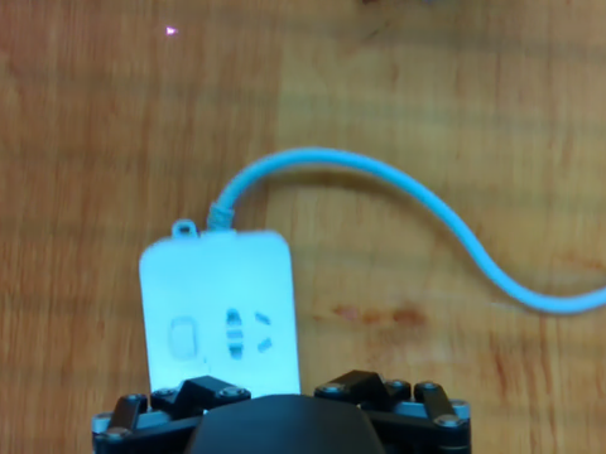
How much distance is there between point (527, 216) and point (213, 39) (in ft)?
0.627

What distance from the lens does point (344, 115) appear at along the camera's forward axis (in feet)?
0.993

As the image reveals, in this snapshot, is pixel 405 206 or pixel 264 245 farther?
pixel 405 206

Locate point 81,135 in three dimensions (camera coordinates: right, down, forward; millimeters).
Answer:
(-116, -48, 296)

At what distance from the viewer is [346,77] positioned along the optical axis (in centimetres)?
30.1

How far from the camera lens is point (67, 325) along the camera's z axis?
30.5cm

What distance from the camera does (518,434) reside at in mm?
325

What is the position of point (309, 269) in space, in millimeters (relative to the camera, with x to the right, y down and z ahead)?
(4, 23, 310)

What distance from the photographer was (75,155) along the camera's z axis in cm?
29.7

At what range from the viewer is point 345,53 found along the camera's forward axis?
0.300 metres

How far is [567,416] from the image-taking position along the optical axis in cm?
32.5

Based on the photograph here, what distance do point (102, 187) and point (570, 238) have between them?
9.95 inches

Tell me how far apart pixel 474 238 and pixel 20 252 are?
23.9 centimetres

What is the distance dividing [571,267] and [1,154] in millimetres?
310

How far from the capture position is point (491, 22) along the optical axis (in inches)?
11.92

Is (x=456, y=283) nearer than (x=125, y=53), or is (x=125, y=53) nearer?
(x=125, y=53)

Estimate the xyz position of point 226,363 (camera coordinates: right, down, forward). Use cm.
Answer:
(-3.8, 6.8, 28.2)

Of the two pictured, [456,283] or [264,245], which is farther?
[456,283]

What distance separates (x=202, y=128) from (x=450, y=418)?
21.0cm

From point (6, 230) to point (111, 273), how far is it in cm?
5.9

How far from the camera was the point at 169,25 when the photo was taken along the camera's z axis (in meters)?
0.294
